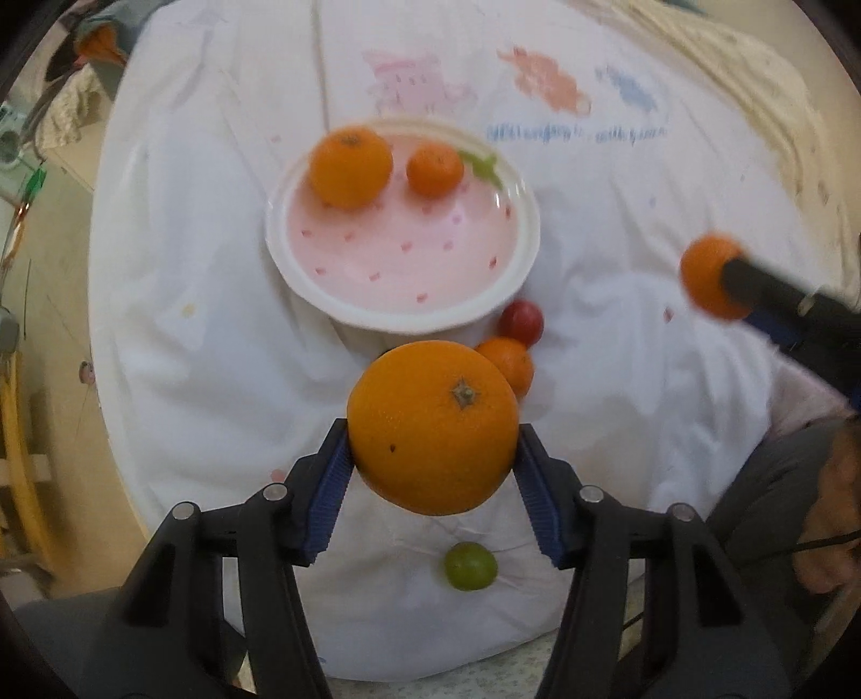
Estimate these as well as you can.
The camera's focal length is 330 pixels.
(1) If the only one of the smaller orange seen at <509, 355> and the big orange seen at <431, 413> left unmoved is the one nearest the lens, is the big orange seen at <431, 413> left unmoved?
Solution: yes
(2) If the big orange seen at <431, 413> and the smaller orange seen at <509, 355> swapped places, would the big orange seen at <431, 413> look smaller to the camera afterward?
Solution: yes
